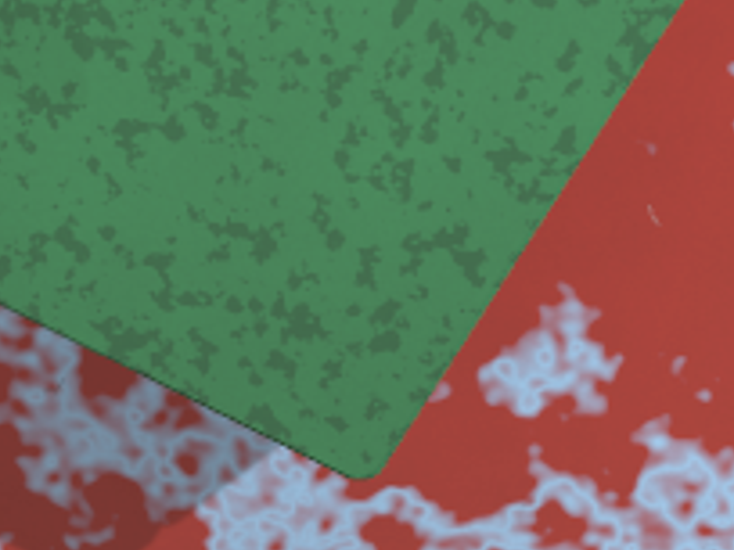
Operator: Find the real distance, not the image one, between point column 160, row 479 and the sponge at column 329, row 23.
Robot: 8.7 centimetres
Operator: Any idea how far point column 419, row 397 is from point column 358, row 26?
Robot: 4.5 centimetres
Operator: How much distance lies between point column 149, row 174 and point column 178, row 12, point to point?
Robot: 1.9 centimetres
